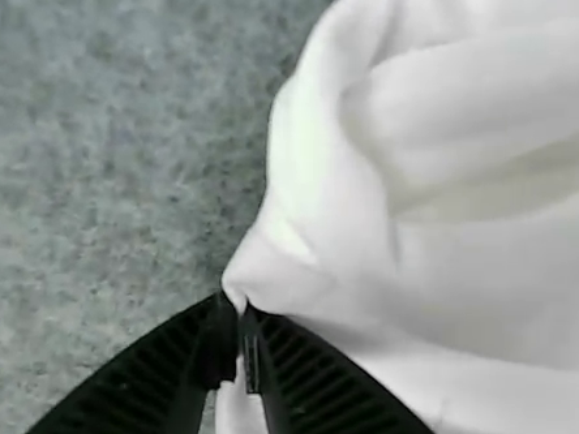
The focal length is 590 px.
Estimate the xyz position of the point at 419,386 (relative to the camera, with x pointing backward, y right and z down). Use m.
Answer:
(-0.132, 0.028, 0.037)

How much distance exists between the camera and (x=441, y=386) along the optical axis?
13.3 cm

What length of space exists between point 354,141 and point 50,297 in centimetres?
6.9

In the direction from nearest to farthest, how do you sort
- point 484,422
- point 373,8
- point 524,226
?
point 373,8
point 524,226
point 484,422

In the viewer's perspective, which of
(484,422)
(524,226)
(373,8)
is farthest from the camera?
(484,422)

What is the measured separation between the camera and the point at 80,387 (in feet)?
0.316

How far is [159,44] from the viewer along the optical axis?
0.097m

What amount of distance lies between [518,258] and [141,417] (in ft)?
0.245

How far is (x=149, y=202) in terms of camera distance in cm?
11.1

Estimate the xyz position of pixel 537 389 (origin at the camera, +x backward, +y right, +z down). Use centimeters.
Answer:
(-13.6, 5.5, 3.8)

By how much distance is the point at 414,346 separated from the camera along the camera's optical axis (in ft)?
0.416

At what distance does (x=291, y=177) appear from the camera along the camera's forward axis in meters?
0.104

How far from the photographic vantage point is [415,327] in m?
0.124

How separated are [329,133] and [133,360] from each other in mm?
52

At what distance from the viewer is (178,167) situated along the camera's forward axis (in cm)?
10.7

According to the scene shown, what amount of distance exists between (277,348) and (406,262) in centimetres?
2.9

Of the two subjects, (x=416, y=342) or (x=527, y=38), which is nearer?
(x=527, y=38)

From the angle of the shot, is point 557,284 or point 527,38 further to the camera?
point 557,284

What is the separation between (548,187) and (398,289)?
0.108 feet

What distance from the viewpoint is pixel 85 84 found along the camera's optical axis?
0.324 ft

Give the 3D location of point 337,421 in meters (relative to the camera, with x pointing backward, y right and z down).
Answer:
(-0.092, 0.007, 0.031)
